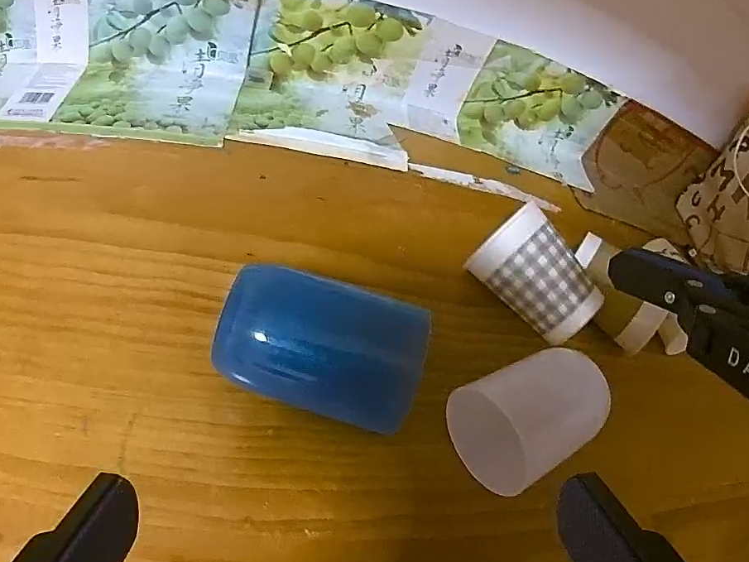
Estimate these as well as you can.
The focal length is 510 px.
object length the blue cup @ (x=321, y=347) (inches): 4.1
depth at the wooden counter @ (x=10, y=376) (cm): 24.2
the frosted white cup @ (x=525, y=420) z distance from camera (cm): 24.2
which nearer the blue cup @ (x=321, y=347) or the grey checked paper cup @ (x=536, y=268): blue cup
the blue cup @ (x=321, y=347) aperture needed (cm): 6.7
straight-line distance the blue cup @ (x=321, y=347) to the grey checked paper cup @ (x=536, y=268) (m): 0.159
